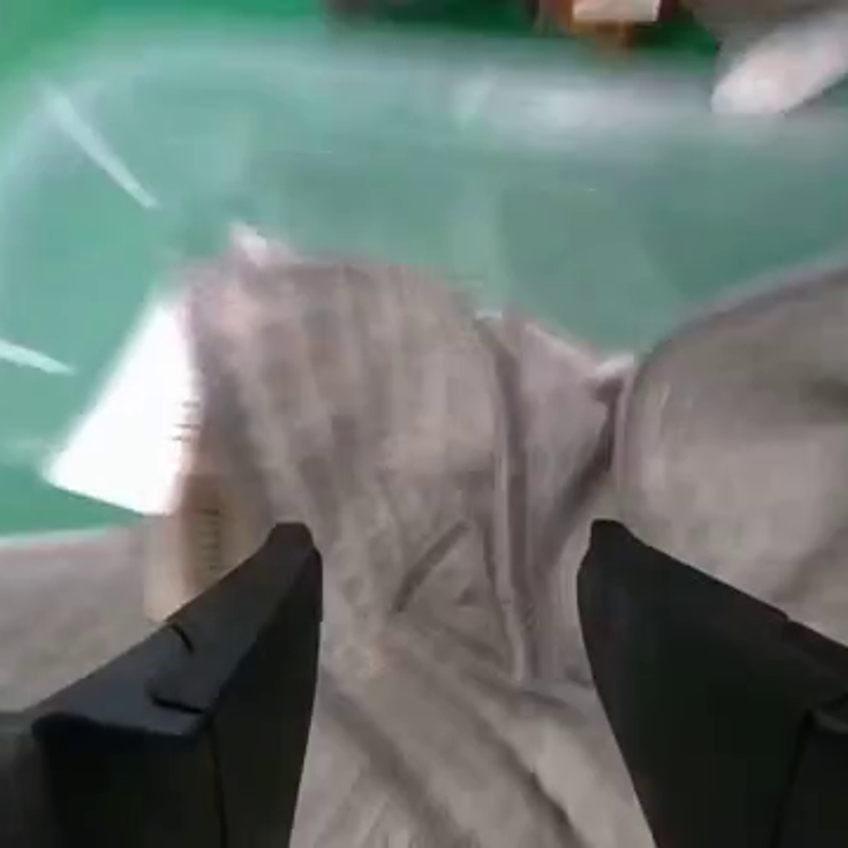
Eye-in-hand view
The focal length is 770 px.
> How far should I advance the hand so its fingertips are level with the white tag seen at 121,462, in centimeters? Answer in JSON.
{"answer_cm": 14.8}
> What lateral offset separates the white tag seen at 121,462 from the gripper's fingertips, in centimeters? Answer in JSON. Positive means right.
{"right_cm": -10.0}
